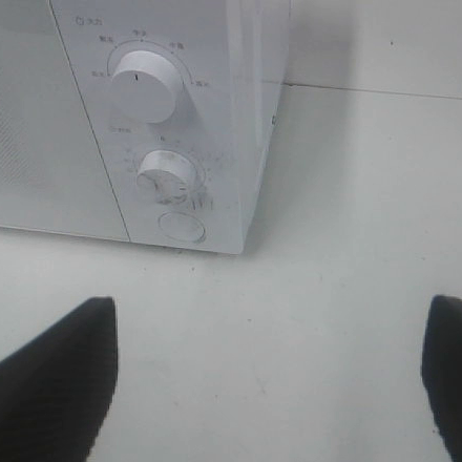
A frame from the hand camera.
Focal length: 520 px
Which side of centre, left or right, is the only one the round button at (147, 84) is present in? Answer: left
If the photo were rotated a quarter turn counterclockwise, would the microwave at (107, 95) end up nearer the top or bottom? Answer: bottom
